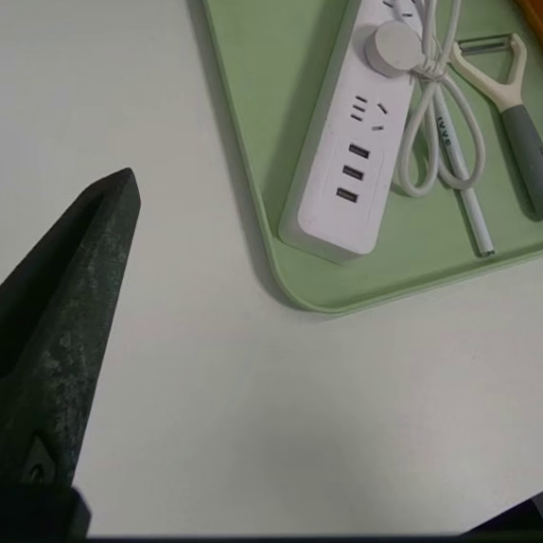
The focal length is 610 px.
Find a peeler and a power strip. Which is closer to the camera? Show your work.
Peeler: pixel (534, 166), depth ≈ 41.4 cm
Power strip: pixel (354, 134), depth ≈ 34.7 cm
Depths: 34.7 < 41.4
Closer to the camera: power strip
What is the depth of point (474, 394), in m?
0.374
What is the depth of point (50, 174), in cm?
30.9
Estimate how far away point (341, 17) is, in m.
0.402
